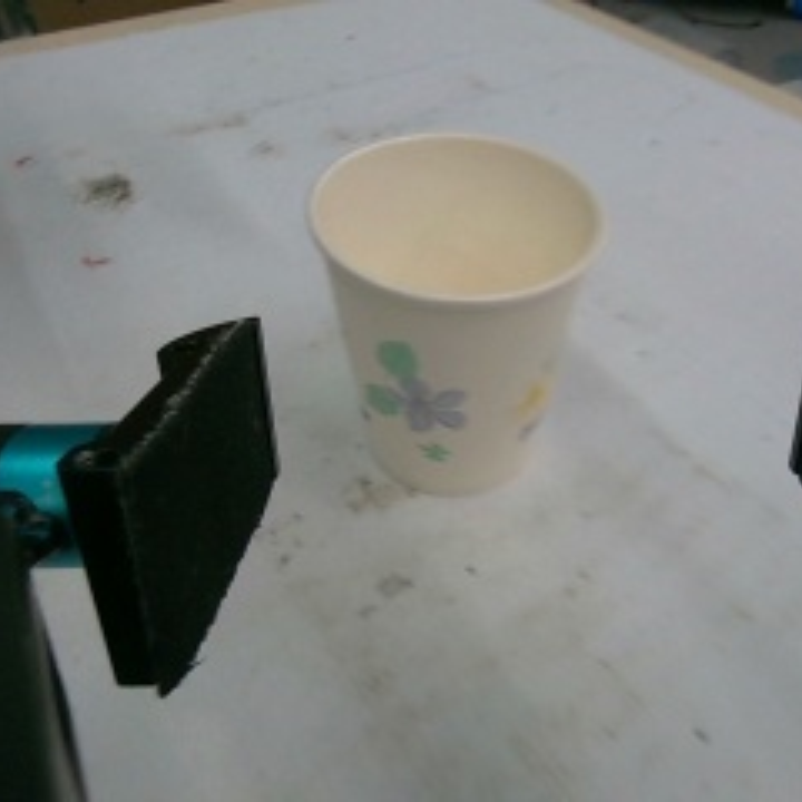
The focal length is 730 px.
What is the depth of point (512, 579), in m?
0.20
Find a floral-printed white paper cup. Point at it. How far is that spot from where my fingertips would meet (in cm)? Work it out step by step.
Where the fingertips would meet: pixel (534, 442), depth ≈ 11.2 cm
Floral-printed white paper cup: pixel (456, 222), depth ≈ 20.5 cm
Ahead = object depth - fingertip depth = 20.5 - 11.2 = 9.3 cm
Right of the fingertips ≈ -1.5 cm
Down from the fingertips ≈ -5.7 cm
Straight-line distance = sqrt(ahead^2 + right^2 + down^2) = sqrt(9.3^2 + (-1.5)^2 + (-5.7)^2) = 11.0 cm
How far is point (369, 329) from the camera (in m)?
0.17
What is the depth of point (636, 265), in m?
0.30
